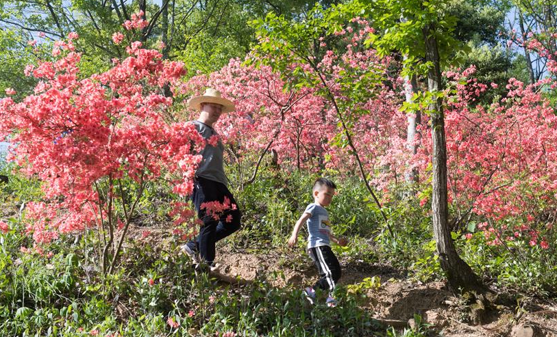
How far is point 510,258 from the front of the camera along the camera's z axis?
516 centimetres

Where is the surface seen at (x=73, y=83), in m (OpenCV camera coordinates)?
(-1.52, -0.63, 3.46)

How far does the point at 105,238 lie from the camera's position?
4.14m

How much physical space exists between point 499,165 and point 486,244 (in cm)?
112

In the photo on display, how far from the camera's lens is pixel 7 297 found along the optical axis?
3.73 meters

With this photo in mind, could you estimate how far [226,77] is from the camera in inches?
327

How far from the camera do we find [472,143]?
576cm

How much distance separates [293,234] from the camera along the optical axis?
3.91m

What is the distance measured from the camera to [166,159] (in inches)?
135

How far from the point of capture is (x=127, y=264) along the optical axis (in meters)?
4.26

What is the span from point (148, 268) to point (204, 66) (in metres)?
9.41

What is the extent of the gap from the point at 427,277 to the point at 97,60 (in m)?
14.3

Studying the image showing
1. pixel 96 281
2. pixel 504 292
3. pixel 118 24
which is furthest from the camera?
pixel 118 24

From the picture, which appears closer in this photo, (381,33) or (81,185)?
(81,185)

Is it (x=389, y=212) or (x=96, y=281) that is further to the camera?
(x=389, y=212)

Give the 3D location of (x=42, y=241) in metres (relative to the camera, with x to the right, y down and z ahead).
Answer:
(-1.92, 0.60, 3.80)

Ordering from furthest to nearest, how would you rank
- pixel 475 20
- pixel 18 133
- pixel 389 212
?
pixel 475 20
pixel 389 212
pixel 18 133

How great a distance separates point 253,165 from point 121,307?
4662mm

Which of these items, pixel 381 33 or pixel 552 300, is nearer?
pixel 552 300

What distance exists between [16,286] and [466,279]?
398 centimetres

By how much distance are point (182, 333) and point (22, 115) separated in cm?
182

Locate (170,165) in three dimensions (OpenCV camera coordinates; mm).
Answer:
(-864, -22, 3733)

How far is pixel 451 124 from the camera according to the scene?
225 inches
